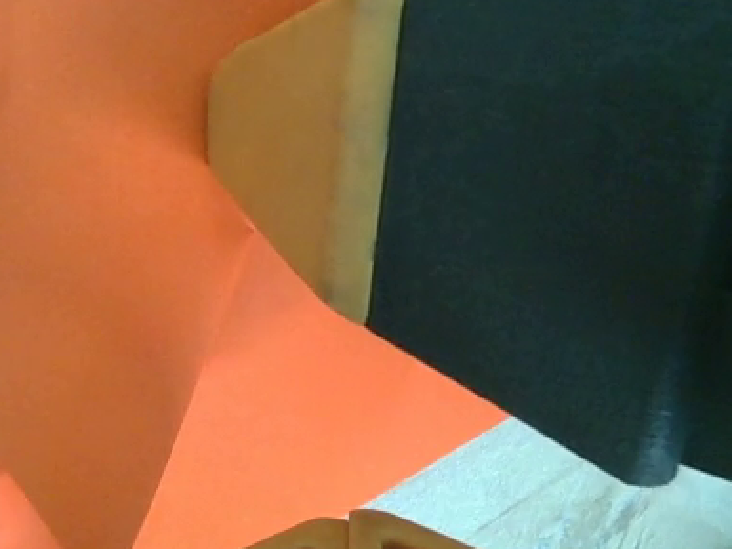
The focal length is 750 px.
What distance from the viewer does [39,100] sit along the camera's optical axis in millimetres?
88

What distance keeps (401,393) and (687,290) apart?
8.9cm

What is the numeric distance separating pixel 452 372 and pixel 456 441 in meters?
0.10

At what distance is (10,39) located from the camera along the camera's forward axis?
8.4 centimetres

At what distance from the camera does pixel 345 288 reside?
78 mm

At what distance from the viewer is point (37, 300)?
95 millimetres

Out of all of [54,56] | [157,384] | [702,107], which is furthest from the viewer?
[157,384]

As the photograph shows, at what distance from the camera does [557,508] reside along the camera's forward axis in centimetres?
21.3

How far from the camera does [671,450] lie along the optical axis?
0.07 meters

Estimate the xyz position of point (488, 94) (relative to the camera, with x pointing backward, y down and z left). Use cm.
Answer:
(-6.9, -1.7, -1.1)

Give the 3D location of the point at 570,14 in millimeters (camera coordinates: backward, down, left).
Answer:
(-66, -23, -18)

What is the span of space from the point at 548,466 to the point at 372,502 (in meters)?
0.07

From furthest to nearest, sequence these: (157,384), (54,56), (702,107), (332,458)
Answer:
(332,458), (157,384), (54,56), (702,107)

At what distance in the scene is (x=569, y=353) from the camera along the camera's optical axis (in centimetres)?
7.3

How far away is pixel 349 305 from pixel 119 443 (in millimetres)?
52

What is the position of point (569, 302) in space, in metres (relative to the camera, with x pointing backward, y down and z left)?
(-0.071, 0.003, -0.019)

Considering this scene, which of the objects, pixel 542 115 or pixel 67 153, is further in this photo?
pixel 67 153

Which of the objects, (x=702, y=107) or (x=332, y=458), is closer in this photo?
(x=702, y=107)

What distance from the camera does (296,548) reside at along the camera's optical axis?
82 millimetres

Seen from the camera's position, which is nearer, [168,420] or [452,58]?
[452,58]

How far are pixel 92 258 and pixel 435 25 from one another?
56 millimetres

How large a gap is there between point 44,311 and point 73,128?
0.080 feet

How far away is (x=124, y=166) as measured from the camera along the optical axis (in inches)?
3.85
